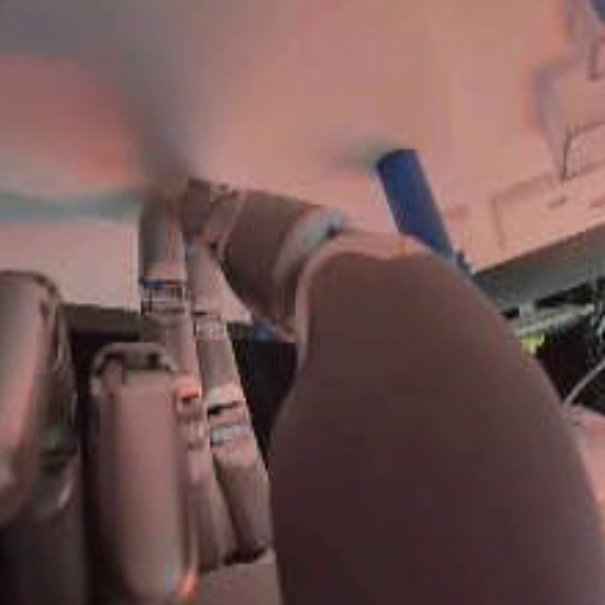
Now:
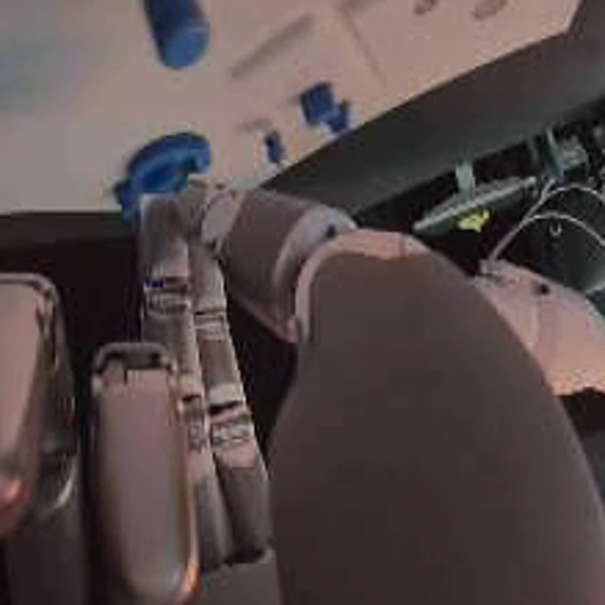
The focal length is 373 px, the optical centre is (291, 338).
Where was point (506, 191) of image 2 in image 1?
[564, 318]
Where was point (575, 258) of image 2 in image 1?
out of view
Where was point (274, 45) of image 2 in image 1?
hidden
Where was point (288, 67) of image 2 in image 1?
hidden
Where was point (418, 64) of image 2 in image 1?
[532, 238]
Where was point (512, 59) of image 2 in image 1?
[604, 227]
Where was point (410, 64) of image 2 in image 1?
[526, 238]
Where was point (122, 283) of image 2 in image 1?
hidden
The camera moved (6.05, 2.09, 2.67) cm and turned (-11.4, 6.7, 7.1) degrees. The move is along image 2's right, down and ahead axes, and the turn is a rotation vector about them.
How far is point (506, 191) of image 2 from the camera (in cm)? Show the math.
In image 1: (564, 318)
Lens distortion: too large to triangulate
Depth by eye ≈ 138.4 cm
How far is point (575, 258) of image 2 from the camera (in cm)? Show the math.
In image 1: out of view, so can't triangulate
Depth by eye ≈ 124.7 cm
